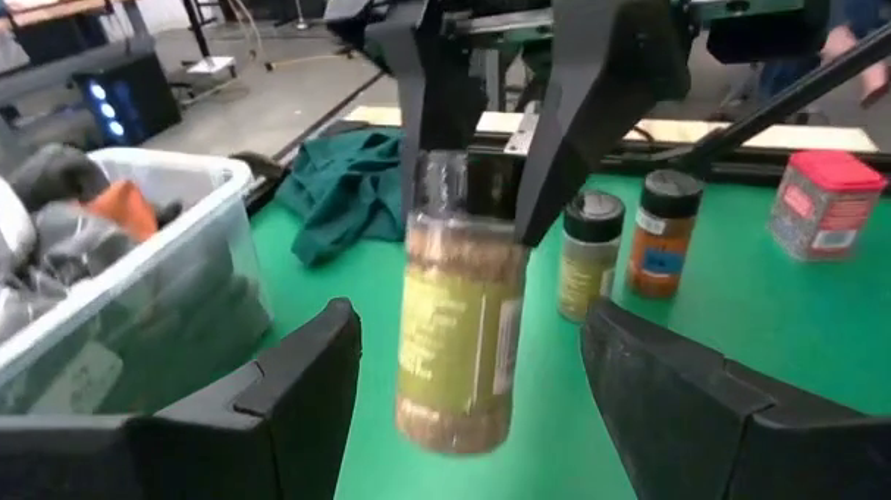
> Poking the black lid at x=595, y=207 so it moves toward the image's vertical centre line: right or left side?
Right
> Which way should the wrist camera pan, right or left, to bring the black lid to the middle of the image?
Right
